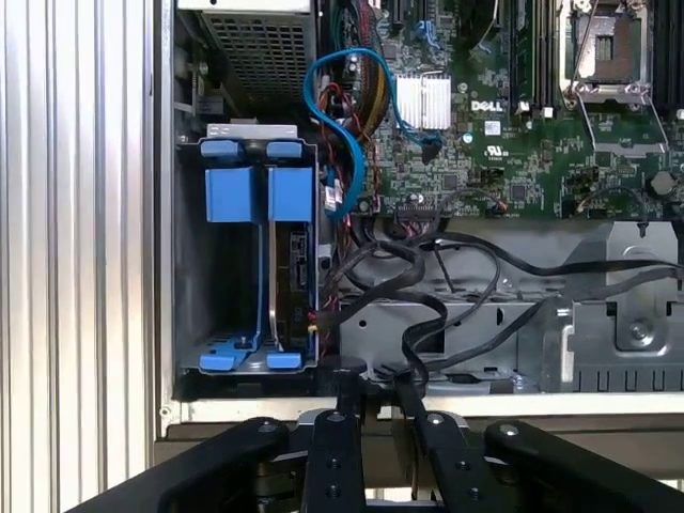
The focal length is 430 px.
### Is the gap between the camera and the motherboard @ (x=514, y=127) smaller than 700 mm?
yep

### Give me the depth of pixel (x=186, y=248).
228 mm

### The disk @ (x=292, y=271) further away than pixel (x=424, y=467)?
yep

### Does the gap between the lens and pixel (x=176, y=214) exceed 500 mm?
nope

